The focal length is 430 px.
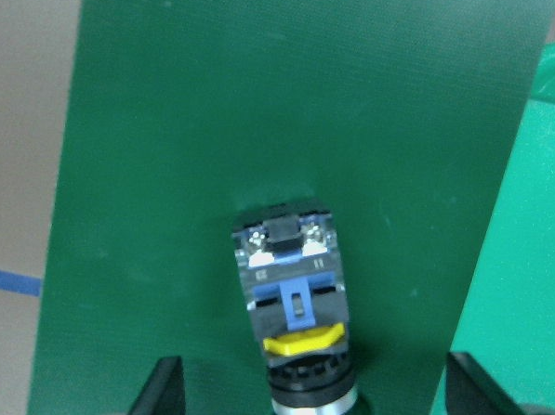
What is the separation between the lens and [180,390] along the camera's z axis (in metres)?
0.134

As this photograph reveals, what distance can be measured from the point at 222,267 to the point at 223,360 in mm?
36

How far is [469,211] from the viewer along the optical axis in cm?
15.5

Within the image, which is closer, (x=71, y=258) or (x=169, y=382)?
(x=169, y=382)

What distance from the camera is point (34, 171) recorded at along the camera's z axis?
21.3 cm

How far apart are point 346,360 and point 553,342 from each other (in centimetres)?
17.2

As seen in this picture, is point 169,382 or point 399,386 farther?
point 399,386

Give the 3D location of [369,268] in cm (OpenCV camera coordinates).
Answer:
(3.3, 2.2, 15.7)

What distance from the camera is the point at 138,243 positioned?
0.497ft

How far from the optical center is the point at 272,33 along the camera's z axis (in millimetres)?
141

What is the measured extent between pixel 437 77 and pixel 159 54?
0.305 feet

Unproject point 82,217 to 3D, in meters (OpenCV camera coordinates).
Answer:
(-0.067, 0.004, 0.149)

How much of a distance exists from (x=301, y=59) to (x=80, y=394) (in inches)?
5.68

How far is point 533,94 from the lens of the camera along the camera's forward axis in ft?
0.687

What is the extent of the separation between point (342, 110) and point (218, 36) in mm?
47

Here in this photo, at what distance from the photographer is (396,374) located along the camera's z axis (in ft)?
0.540

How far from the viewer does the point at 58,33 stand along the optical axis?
0.202 meters

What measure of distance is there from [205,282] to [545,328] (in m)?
0.196

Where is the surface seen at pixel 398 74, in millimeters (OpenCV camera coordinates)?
(41, -45, 146)

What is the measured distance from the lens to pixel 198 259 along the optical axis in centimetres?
15.4

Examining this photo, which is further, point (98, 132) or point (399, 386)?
point (399, 386)
